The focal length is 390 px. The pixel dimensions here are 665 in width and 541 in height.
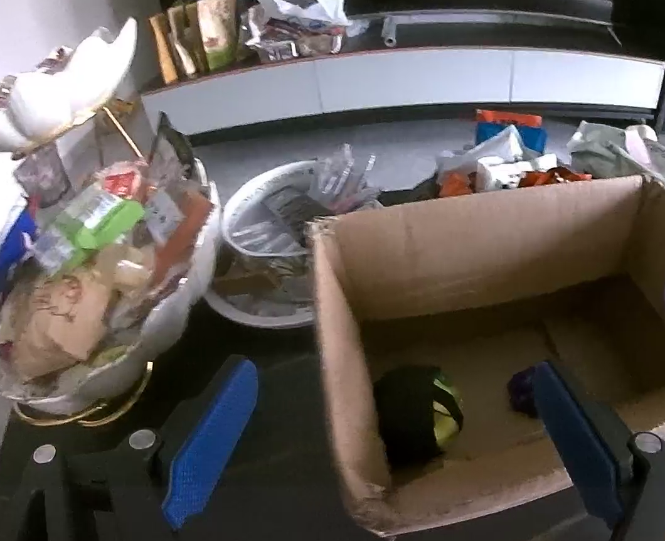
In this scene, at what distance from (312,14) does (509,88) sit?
708 mm

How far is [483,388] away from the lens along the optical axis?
0.868 ft

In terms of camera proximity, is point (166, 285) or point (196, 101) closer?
point (166, 285)

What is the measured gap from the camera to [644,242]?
20.2cm

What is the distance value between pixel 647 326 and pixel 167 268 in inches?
13.93

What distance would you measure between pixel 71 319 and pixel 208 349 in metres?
0.146

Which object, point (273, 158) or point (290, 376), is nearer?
point (290, 376)

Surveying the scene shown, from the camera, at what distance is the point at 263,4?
3.521ft

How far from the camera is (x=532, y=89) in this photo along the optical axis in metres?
1.081

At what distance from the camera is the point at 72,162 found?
6.451 ft

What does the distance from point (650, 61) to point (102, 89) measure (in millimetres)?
1577

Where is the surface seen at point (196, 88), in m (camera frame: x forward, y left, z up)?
(1.173, 0.489, 0.609)

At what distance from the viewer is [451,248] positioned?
0.209m

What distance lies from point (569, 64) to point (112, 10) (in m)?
2.992

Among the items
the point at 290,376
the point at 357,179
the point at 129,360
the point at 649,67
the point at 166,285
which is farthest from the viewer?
the point at 649,67

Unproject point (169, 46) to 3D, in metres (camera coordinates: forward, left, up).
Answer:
(1.130, 0.615, 0.775)

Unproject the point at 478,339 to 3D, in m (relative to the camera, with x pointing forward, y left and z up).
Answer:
(0.293, -0.116, -0.057)

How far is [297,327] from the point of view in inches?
13.82

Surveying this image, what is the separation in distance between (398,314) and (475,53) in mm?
1135

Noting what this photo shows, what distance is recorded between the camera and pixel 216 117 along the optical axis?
1.257m

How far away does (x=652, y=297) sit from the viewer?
0.202 metres

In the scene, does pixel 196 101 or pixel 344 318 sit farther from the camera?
pixel 196 101

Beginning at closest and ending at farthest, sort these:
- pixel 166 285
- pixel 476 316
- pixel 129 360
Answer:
pixel 129 360 < pixel 166 285 < pixel 476 316
